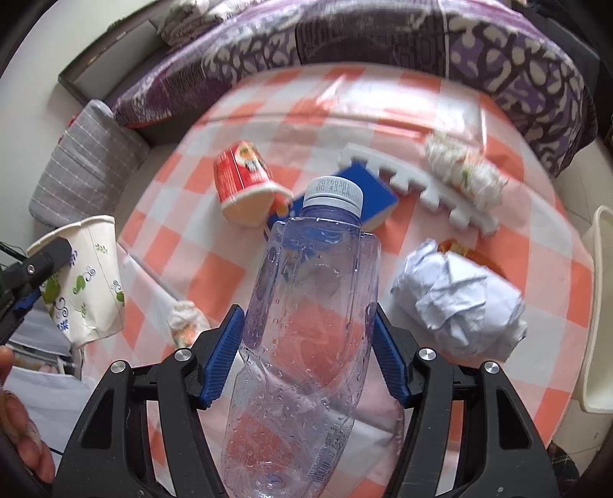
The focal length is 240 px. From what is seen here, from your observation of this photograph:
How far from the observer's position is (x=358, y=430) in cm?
12.7

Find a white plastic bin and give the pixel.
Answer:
[602, 307]

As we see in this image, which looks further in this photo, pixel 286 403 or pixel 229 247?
pixel 229 247

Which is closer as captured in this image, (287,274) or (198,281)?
(287,274)

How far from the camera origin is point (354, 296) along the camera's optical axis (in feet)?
0.323

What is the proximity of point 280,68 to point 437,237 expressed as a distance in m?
0.421

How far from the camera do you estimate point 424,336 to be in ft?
0.456

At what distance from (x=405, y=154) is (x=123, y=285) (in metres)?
0.389

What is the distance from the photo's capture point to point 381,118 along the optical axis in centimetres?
20.9

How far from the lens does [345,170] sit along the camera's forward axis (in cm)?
18.9

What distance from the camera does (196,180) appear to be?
0.281 m

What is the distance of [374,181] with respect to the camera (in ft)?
0.576

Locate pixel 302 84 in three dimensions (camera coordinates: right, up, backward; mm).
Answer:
(-6, 247, -289)

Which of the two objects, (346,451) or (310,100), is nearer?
(346,451)

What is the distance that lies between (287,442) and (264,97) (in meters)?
0.394

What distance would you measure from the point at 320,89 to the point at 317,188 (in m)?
0.246

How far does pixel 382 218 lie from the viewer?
0.172 metres

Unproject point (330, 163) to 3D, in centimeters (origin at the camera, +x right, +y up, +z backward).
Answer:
(2.3, 8.4, -21.7)
